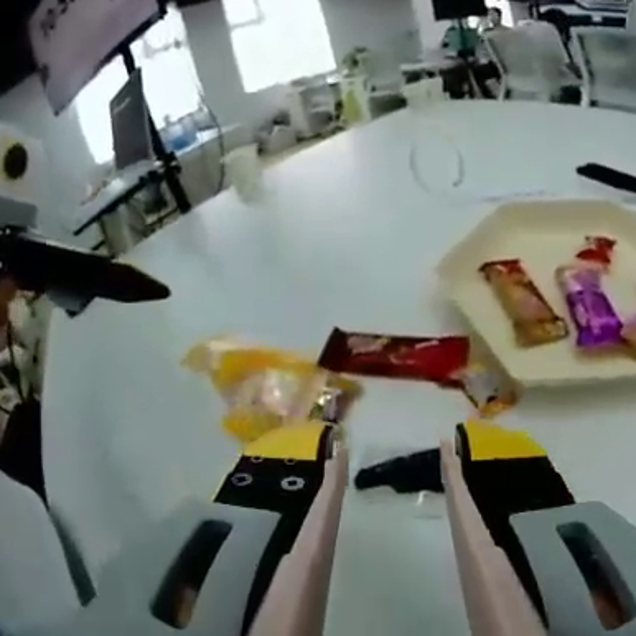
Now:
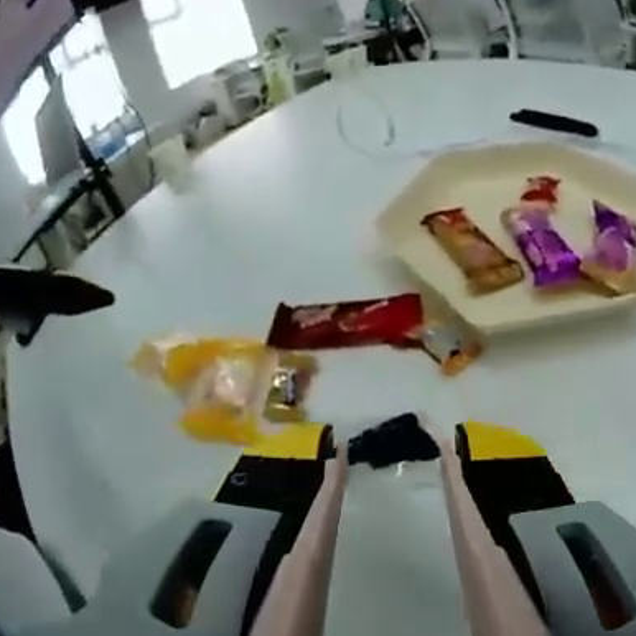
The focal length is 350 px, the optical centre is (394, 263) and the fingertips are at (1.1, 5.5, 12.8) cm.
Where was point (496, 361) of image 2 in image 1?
[532, 411]
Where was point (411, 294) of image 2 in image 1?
[460, 336]
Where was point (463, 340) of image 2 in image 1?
[502, 388]
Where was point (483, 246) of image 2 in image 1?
[534, 300]
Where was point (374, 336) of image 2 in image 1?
[420, 372]
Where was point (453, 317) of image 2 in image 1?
[496, 366]
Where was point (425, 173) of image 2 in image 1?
[489, 221]
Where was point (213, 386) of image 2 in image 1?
[260, 394]
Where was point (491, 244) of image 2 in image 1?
[542, 300]
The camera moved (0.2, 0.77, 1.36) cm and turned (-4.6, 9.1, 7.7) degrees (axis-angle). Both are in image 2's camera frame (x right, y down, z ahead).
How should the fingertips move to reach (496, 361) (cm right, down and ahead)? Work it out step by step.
Match in image 1: (532, 411)
Lens distortion: too large to triangulate
Depth ≈ 17.8 cm
Right of the camera ≈ 5.5 cm
Down from the camera ≈ 5.3 cm
Offset = (right, down, depth) − fingertips = (5.5, 5.3, 17.8) − (1.1, 5.5, 12.8) = (4.4, -0.2, 5.0) cm
Between the fingers? no
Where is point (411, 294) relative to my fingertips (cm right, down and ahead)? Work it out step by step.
Match in image 1: (460, 336)
Lens distortion: small
Without the rotation = (460, 336) rotated by (4.6, -9.1, -7.7) degrees = (410, 301)
Parallax in y = 301 − 294 = 7 px, too small to triangulate
Depth ≈ 21.9 cm
Right of the camera = (x − centre x) × depth ÷ focal length = (411 − 394) × 21.9 ÷ 350 = 1.1 cm
Down from the camera = (y − centre y) × depth ÷ focal length = (294 − 263) × 21.9 ÷ 350 = 1.9 cm
Offset = (right, down, depth) − fingertips = (1.1, 1.9, 21.9) − (1.1, 5.5, 12.8) = (0.0, -3.6, 9.1) cm
Between the fingers? no
